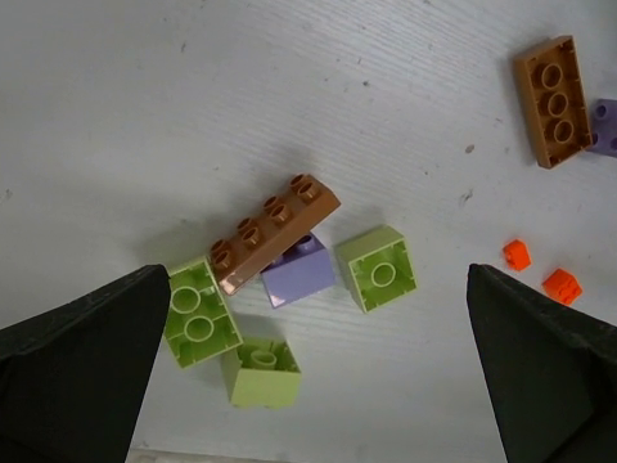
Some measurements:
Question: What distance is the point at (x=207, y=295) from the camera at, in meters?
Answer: It's 0.235 meters away.

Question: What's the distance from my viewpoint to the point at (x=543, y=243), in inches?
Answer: 11.9 inches from the camera.

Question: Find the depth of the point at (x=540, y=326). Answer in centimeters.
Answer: The point at (x=540, y=326) sits about 9.6 centimeters away.

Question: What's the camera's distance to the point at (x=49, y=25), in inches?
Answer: It's 7.7 inches away.

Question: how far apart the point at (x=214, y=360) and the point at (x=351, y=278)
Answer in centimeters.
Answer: Roughly 8.3 centimeters in a straight line.

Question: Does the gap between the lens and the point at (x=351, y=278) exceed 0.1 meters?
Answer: Yes.

